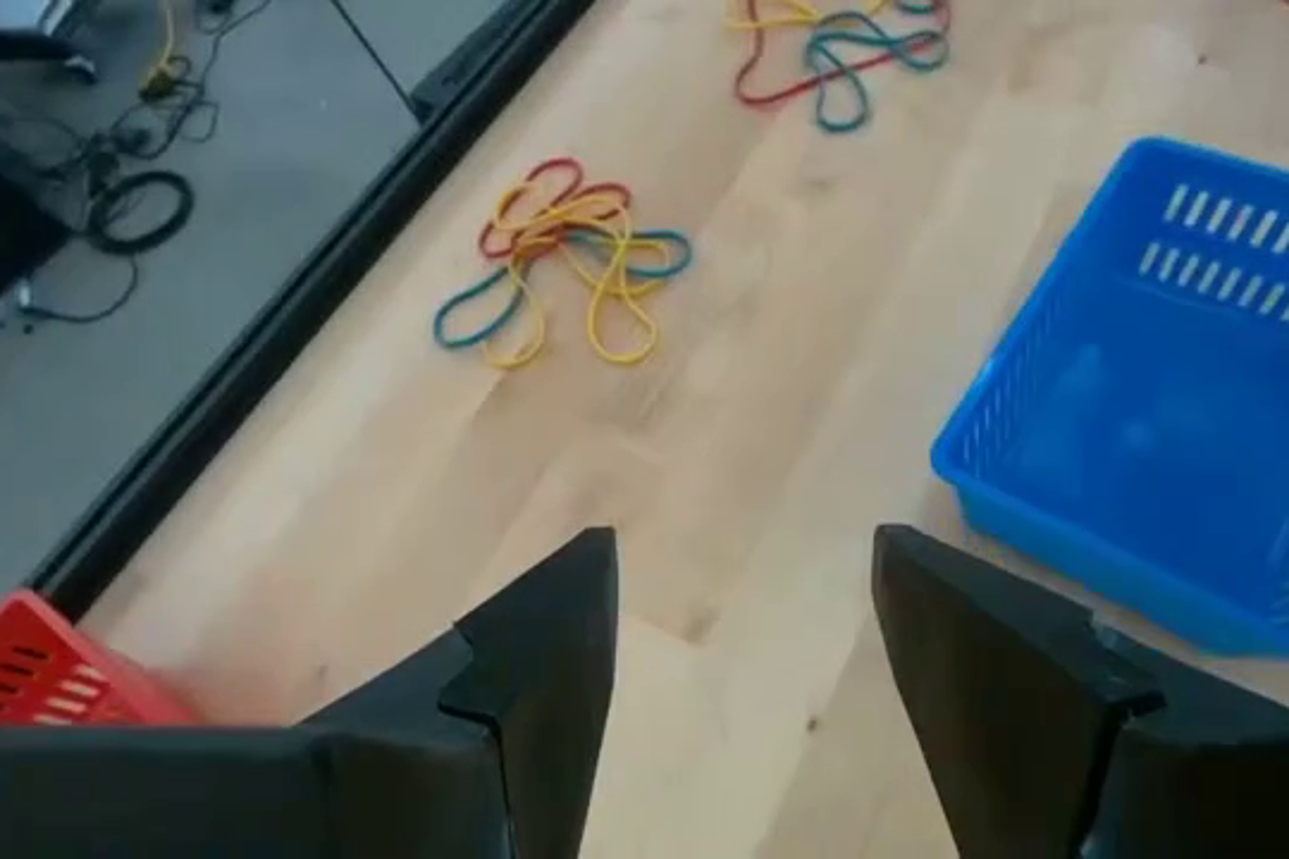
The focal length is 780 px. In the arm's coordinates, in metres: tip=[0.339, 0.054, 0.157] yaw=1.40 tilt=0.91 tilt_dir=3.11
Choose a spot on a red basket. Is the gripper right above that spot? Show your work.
Red basket: at (34, 676)
Where the gripper would land: (793, 762)
Gap right in the image ≈ -0.280 m
Gap up in the image ≈ 0.034 m
Image right, in the arm's axes = (cos(yaw), sin(yaw)) = (cos(1.40), sin(1.40)) = (0.170, 0.985)
Image up, in the arm's axes = (-sin(yaw), cos(yaw)) = (-0.985, 0.170)
Move = gap right × image right + gap up × image up = -0.280 × (0.170, 0.985) + 0.034 × (-0.985, 0.170) = (-0.081, -0.270) m
New position = tip + move = (0.339, 0.054) + (-0.081, -0.270) = (0.258, -0.216) m
Distance to move = √((-0.081)² + (-0.270)²) = 0.282 m
Lined up (within 0.02 m)? 0.282 ≥ 0.02, so no
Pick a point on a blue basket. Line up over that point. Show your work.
Blue basket: at (1180, 445)
Where the gripper would land: (793, 762)
Gap right in the image ≈ 0.143 m
Gap up in the image ≈ 0.098 m
Image right, in the arm's axes = (cos(yaw), sin(yaw)) = (cos(1.40), sin(1.40)) = (0.170, 0.985)
Image up, in the arm's axes = (-sin(yaw), cos(yaw)) = (-0.985, 0.170)
Move = gap right × image right + gap up × image up = 0.143 × (0.170, 0.985) + 0.098 × (-0.985, 0.170) = (-0.072, 0.158) m
New position = tip + move = (0.339, 0.054) + (-0.072, 0.158) = (0.267, 0.212) m
Distance to move = √((-0.072)² + 0.158²) = 0.174 m
Lined up before the move (within 0.02 m)? 0.174 ≥ 0.02, so no
